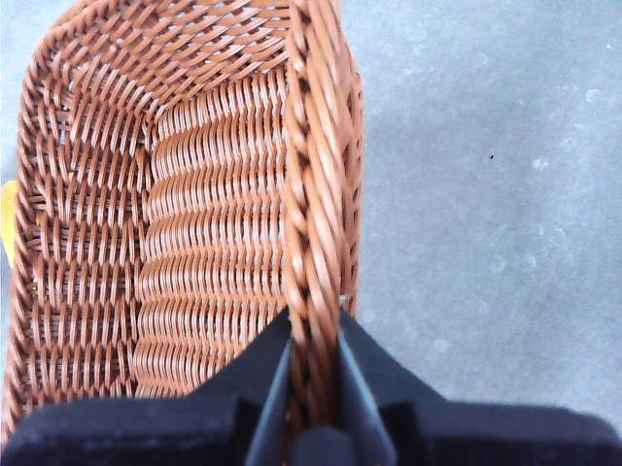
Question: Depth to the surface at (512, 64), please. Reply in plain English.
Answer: The surface at (512, 64) has a depth from the camera of 41.8 cm.

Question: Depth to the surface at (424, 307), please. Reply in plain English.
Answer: The surface at (424, 307) has a depth from the camera of 36.2 cm.

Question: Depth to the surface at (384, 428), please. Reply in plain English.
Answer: The surface at (384, 428) has a depth from the camera of 7.4 cm.

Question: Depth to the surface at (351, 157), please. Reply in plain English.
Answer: The surface at (351, 157) has a depth from the camera of 14.9 cm.

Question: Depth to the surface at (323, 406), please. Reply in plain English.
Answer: The surface at (323, 406) has a depth from the camera of 11.0 cm.

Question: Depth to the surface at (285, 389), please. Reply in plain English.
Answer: The surface at (285, 389) has a depth from the camera of 10.6 cm.

